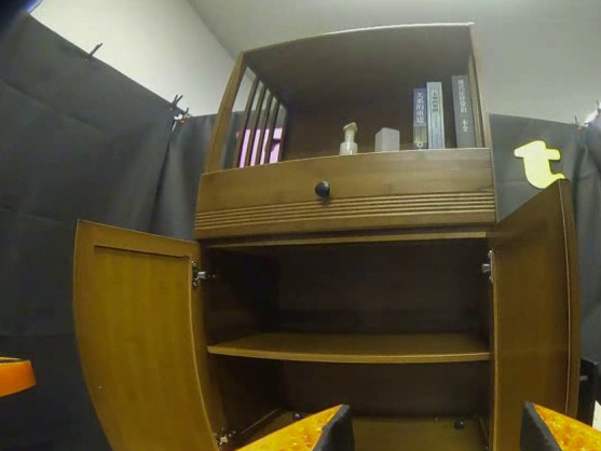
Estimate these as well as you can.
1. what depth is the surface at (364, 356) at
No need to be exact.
51 cm
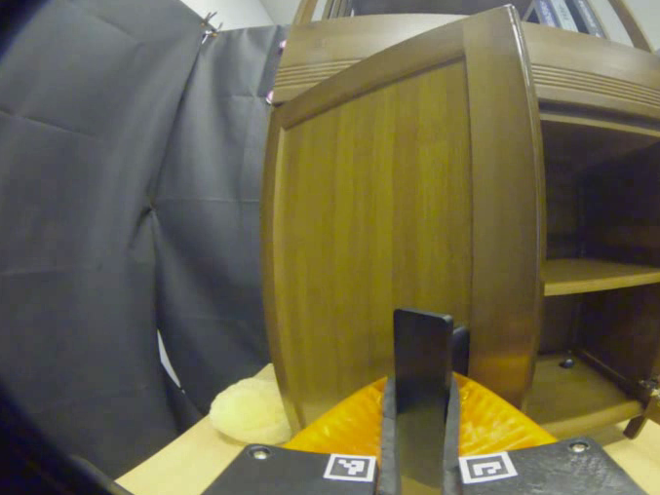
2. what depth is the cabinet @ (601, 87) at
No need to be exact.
24 cm
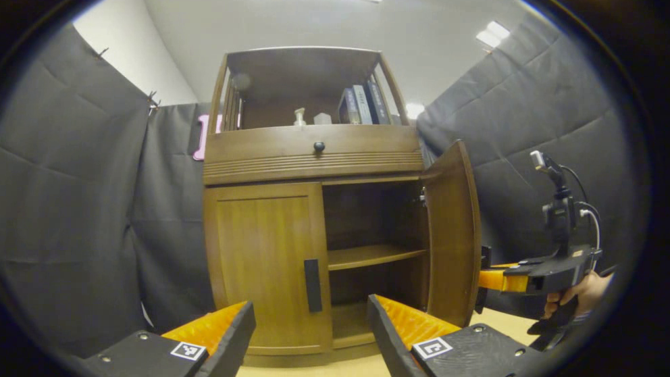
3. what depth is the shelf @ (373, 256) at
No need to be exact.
56 cm
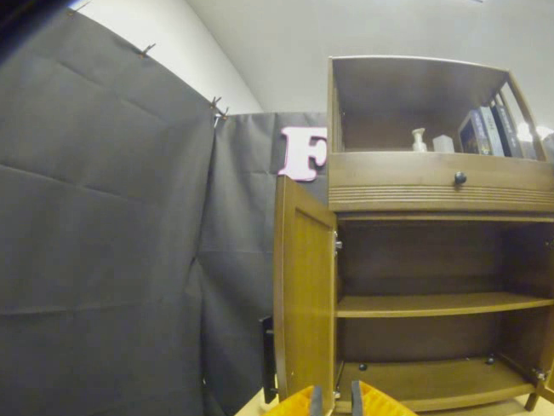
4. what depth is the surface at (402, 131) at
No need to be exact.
100 cm
